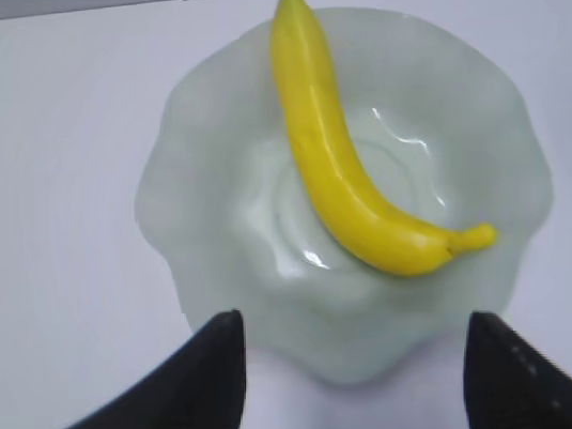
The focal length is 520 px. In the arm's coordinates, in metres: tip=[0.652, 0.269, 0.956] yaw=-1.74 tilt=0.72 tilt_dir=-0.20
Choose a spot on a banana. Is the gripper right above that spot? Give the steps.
Banana: at (392, 241)
Going straight down, the gripper lands at: (338, 374)
Offset right in the picture ≈ 0.028 m
Offset up in the picture ≈ 0.069 m
Picture right, in the arm's axes = (cos(yaw), sin(yaw)) = (cos(-1.74), sin(-1.74)) = (-0.168, -0.986)
Picture up, in the arm's axes = (-sin(yaw), cos(yaw)) = (0.986, -0.168)
Move = offset right × picture right + offset up × picture up = 0.028 × (-0.168, -0.986) + 0.069 × (0.986, -0.168) = (0.063, -0.039) m
Goal = tip + move = (0.652, 0.269) + (0.063, -0.039) = (0.715, 0.230) m
Length of the move = √(0.063² + (-0.039)²) = 0.074 m
Lined up (within 0.02 m)? 0.074 ≥ 0.02, so no
